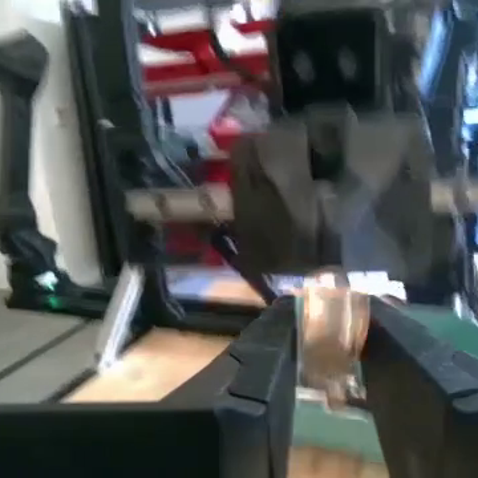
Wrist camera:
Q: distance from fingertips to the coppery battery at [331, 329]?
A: 16 millimeters
